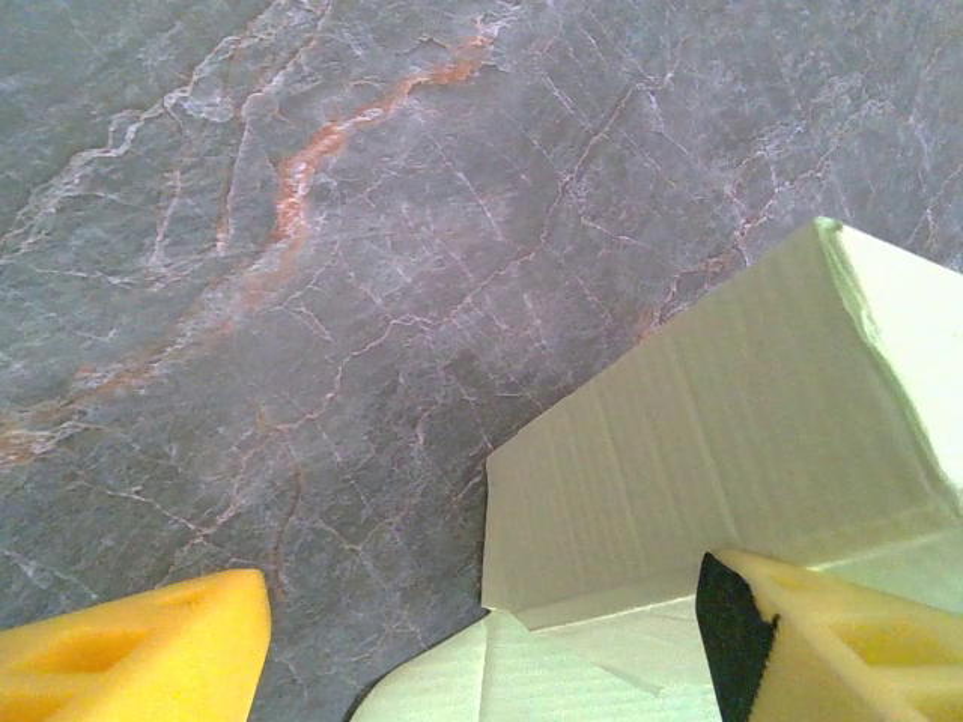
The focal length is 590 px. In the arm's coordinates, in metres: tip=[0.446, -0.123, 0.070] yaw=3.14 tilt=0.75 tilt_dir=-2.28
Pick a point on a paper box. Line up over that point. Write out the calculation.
Paper box: pixel (784, 424)
Going straight down, the gripper lands at: (366, 527)
Gap right in the image ≈ 0.032 m
Gap up in the image ≈ 0.024 m
Image right, in the arm's axes = (cos(yaw), sin(yaw)) = (cos(3.14), sin(3.14)) = (-1.000, 0.002)
Image up, in the arm's axes = (-sin(yaw), cos(yaw)) = (-0.002, -1.000)
Move = gap right * image right + gap up * image up = 0.032 * (-1.000, 0.002) + 0.024 * (-0.002, -1.000) = (-0.032, -0.024) m
New position = tip + move = (0.446, -0.123) + (-0.032, -0.024) = (0.414, -0.147) m
Distance to move = sqrt((-0.032)^2 + (-0.024)^2) = 0.040 m
Lined up to begin with (within 0.02 m)? 0.040 >= 0.02, so no
